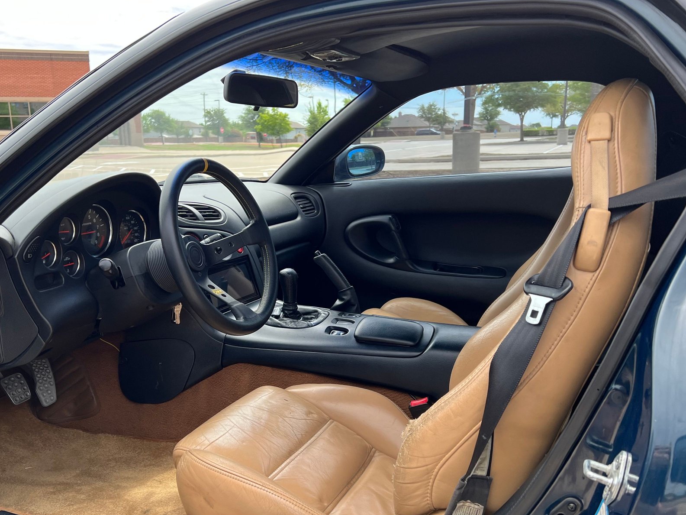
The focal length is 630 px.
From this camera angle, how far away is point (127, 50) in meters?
1.12

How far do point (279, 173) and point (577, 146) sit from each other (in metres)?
2.35

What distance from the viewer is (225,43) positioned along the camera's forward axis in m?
1.12

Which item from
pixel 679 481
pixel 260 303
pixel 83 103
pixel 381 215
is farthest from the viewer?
pixel 381 215

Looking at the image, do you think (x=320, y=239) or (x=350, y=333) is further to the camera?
(x=320, y=239)

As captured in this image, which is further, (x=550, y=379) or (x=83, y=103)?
(x=83, y=103)

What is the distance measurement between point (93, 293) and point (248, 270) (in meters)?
0.68

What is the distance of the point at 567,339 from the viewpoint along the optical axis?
90cm

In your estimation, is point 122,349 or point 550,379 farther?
point 122,349

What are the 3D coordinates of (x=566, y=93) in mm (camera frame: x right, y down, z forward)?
(851, -623, 2473)

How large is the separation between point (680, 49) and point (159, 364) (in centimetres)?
194

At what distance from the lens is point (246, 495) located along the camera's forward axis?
127 centimetres

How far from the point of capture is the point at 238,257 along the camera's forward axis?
2.35 metres

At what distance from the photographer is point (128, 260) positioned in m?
2.02

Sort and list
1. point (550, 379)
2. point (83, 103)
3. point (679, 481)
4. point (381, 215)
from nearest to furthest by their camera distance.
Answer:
point (679, 481) → point (550, 379) → point (83, 103) → point (381, 215)

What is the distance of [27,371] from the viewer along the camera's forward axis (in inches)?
81.2

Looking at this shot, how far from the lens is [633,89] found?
3.50 feet

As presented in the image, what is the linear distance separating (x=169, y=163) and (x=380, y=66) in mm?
878

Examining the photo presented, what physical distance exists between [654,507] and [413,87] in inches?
90.9

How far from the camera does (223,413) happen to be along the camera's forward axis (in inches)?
63.8

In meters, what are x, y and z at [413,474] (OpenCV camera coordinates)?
(0.12, 0.36, 1.04)

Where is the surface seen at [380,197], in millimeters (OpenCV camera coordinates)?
(188, -299, 3197)

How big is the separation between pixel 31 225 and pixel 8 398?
3.12 ft
